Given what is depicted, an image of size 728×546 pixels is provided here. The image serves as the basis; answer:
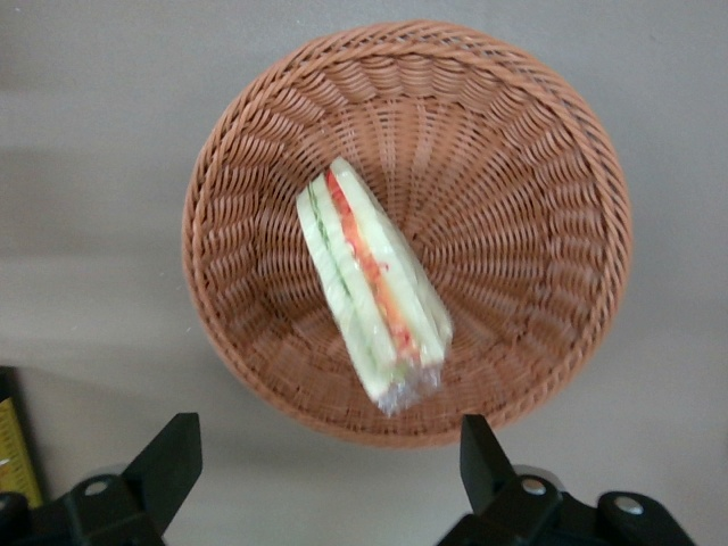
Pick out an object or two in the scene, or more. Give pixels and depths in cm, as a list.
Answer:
- sandwich (370, 290): 25.2 cm
- round reddish-brown wicker basket (512, 137): 29.0 cm

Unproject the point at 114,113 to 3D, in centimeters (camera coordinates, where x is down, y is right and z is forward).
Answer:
(-12.0, -18.3, 31.8)

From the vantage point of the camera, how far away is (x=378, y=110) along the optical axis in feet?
0.969

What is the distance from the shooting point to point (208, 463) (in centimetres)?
43.4

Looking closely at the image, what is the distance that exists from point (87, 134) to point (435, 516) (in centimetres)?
45.9

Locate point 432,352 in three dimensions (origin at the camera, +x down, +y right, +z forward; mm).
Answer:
(38, 35, 232)

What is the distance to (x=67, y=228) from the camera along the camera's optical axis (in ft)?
1.156

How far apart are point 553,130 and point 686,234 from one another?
0.508ft

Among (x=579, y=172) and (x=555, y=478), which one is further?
(x=555, y=478)

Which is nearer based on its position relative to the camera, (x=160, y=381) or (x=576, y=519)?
(x=576, y=519)

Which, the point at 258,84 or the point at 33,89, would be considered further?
the point at 33,89

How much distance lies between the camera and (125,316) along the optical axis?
379 mm

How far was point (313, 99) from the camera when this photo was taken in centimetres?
27.8

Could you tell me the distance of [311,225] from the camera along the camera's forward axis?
0.289 m

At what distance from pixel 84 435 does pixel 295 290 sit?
27.6 cm

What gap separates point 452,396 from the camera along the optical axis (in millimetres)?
353

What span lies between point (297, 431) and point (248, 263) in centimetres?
17.6

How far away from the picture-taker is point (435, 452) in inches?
16.27
